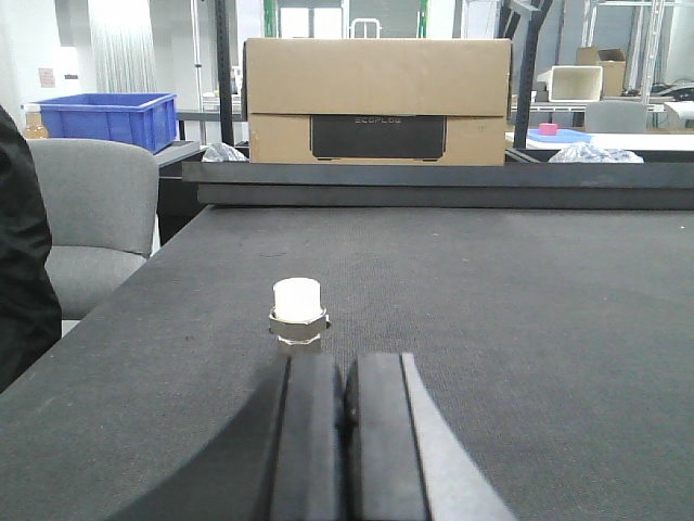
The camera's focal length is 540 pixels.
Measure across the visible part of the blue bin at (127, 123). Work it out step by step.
Real size ≈ 44.0 cm
Edge pixels: (43, 123), (176, 123)
Size in the image = 176 − 43 = 133 px
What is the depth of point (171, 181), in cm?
137.3
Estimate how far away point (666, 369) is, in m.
0.45
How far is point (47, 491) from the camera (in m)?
0.32
